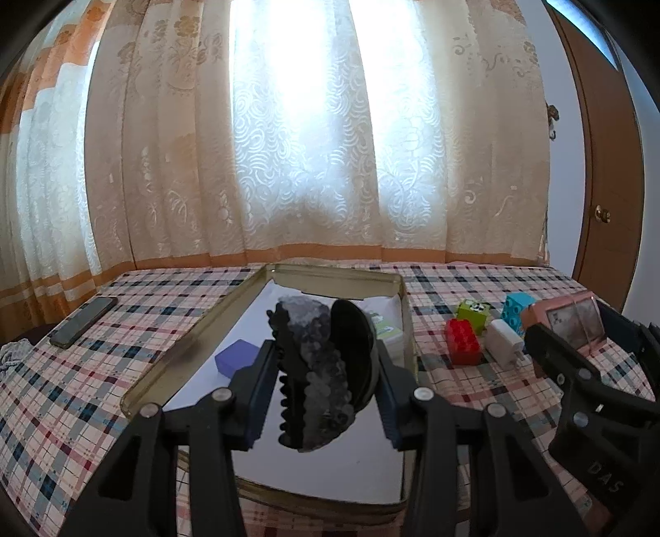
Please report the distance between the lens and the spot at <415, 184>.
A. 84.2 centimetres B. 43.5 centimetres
B.
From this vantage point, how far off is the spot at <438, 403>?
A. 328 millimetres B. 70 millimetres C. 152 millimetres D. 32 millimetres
B.
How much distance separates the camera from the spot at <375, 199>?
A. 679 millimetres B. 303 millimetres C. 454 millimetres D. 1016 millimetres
C.
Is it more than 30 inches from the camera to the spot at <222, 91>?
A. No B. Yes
A.
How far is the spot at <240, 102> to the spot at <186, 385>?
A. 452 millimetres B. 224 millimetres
A.
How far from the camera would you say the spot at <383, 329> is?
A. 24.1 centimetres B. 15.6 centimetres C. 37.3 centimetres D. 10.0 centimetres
A.
